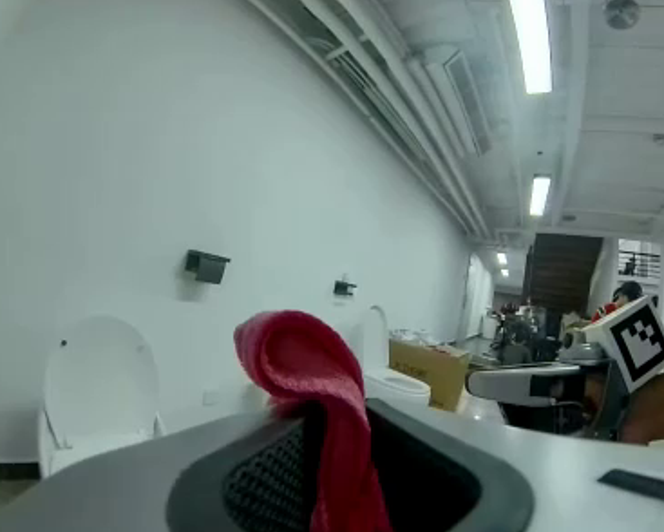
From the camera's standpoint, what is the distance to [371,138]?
1948 mm

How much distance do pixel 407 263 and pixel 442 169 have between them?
36.71 inches

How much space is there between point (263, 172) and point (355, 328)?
4.176 feet

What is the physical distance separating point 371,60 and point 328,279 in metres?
1.403

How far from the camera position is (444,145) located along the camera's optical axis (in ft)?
6.691

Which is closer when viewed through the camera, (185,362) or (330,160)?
(185,362)

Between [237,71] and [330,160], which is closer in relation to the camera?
[237,71]

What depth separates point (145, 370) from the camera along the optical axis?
0.737 meters

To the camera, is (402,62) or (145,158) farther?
(402,62)

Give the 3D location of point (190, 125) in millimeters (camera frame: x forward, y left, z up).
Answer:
(1044, 618, 606)

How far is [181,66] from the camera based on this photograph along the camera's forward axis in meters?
0.944

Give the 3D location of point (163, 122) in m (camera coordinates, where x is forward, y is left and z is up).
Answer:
(0.956, 0.699, 0.588)

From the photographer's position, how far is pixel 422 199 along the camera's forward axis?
8.305 ft

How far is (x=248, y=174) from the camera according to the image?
4.225 ft

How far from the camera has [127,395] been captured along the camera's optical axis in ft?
2.275

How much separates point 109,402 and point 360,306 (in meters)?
1.637

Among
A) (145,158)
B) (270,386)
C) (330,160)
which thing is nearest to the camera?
(270,386)

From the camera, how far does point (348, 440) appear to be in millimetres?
94

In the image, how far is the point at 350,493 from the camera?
9.2cm

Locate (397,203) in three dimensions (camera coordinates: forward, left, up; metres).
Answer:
(2.234, -0.550, 0.532)

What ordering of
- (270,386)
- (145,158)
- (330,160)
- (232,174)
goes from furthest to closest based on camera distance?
(330,160)
(232,174)
(145,158)
(270,386)

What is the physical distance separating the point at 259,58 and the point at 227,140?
51.1 cm

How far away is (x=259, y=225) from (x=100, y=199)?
72.4 cm
